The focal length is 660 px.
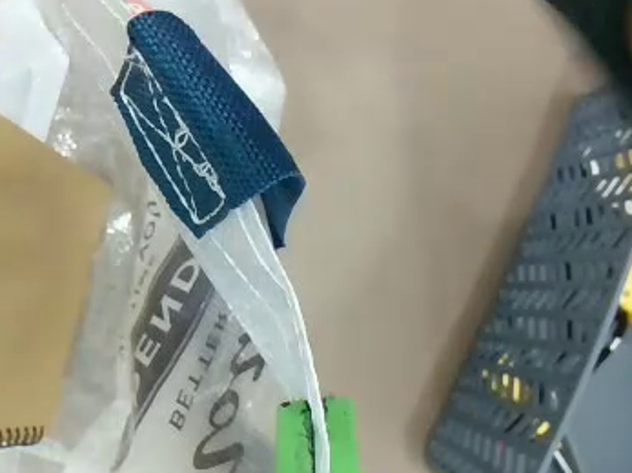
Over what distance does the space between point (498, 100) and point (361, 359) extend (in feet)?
0.60

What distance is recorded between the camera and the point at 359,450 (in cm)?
36.3

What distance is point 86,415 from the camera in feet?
1.09

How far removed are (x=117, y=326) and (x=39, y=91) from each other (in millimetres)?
141

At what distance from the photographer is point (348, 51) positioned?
393 mm

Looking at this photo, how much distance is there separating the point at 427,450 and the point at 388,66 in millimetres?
230

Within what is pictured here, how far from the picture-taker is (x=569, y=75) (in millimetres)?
424

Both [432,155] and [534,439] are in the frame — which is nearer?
[534,439]

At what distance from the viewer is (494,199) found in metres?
0.40

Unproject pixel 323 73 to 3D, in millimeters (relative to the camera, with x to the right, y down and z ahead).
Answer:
(6, -97, 387)

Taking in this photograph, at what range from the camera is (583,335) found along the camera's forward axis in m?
0.28

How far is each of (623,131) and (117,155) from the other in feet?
0.90

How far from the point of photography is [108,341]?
1.106 feet

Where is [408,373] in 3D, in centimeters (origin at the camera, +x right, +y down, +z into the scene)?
(5.5, 7.9, 37.7)

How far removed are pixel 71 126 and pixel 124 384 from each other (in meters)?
0.15

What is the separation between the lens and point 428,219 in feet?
1.28

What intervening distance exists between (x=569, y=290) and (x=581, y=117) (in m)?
0.14

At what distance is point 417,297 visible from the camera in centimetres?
38.3

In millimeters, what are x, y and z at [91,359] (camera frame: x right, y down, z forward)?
(-118, 65, 335)

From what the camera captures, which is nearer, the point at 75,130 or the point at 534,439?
the point at 534,439

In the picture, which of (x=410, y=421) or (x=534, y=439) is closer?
(x=534, y=439)
